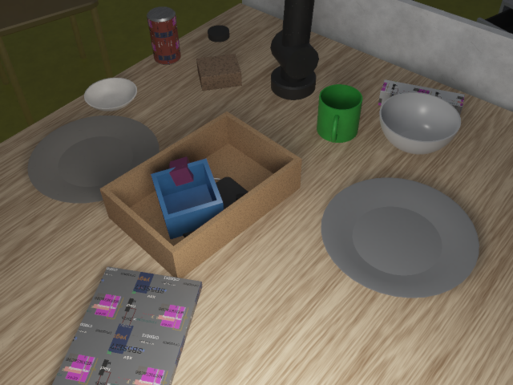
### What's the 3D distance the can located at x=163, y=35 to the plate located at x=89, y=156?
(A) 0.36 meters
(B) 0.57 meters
(A) 0.36 meters

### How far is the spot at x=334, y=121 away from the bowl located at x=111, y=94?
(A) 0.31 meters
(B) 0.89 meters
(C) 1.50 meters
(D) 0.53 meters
(D) 0.53 meters

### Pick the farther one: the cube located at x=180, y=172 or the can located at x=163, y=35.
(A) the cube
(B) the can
(B) the can

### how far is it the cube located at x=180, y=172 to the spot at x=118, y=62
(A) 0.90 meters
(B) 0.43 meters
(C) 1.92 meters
(C) 1.92 meters

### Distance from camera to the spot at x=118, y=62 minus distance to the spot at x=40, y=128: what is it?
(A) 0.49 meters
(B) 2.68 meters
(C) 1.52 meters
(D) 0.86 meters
(C) 1.52 meters

